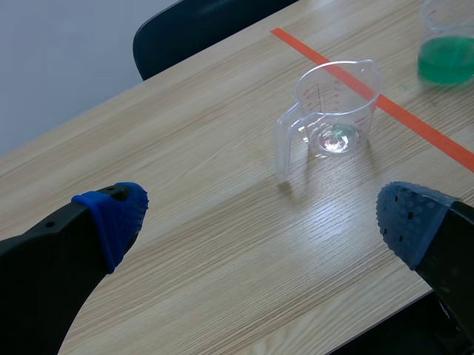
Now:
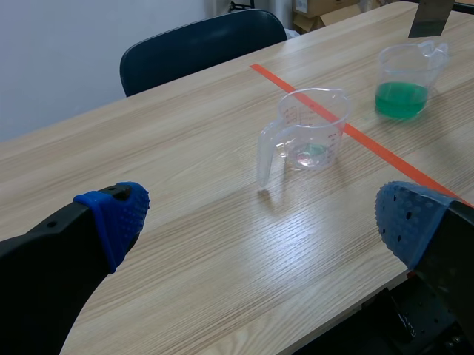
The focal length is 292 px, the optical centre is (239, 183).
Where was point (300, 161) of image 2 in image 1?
[325, 146]
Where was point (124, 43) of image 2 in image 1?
[141, 16]
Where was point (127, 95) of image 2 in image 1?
[143, 79]
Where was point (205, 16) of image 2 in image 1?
out of view
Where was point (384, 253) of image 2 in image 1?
hidden
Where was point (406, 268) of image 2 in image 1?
hidden
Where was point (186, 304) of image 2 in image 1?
[203, 312]
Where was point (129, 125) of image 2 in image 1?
[146, 113]
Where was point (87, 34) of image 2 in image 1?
[102, 12]
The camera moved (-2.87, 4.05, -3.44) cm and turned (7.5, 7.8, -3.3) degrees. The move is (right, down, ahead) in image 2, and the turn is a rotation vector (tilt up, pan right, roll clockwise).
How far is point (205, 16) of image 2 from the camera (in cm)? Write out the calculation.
Match in image 1: out of view, so can't triangulate
Depth by eye ≈ 200.8 cm
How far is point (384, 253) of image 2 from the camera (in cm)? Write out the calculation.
Match in image 1: hidden, so can't triangulate
Depth by eye ≈ 31.6 cm
